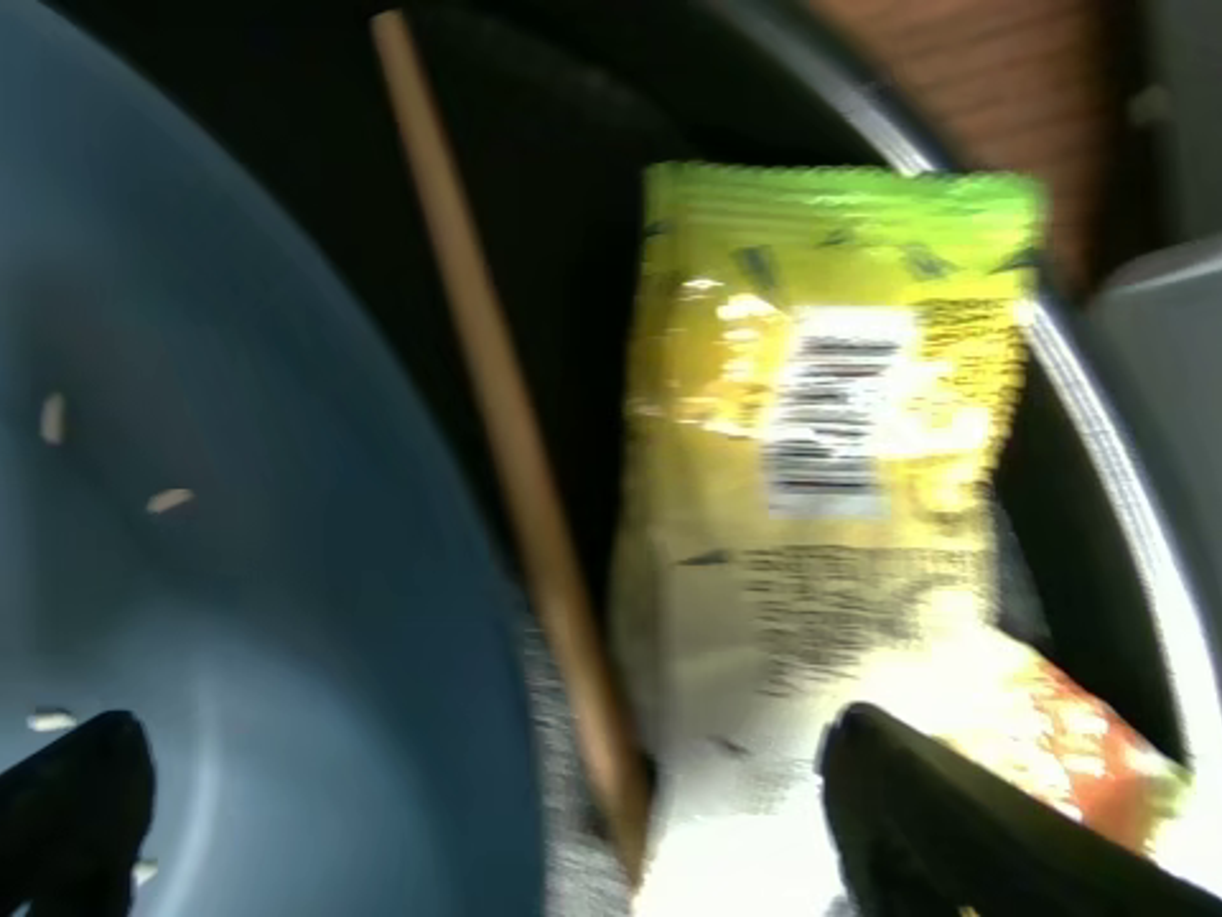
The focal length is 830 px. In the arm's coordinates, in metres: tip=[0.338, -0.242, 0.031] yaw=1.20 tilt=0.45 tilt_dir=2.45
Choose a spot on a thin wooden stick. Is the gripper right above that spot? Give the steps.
Thin wooden stick: at (561, 597)
Spot straight below the gripper: (449, 668)
Gap right in the image: about 0.016 m
Gap up in the image: about 0.012 m
Image right, in the arm's axes = (cos(yaw), sin(yaw)) = (cos(1.20), sin(1.20)) = (0.362, 0.932)
Image up, in the arm's axes = (-sin(yaw), cos(yaw)) = (-0.932, 0.362)
Move = gap right * image right + gap up * image up = 0.016 * (0.362, 0.932) + 0.012 * (-0.932, 0.362) = (-0.005, 0.019) m
Goal = tip + move = (0.338, -0.242) + (-0.005, 0.019) = (0.333, -0.223) m
Length of the move = sqrt((-0.005)^2 + 0.019^2) = 0.01965 m
Lined up (within 0.02 m)? 0.01965 < 0.02, so yes
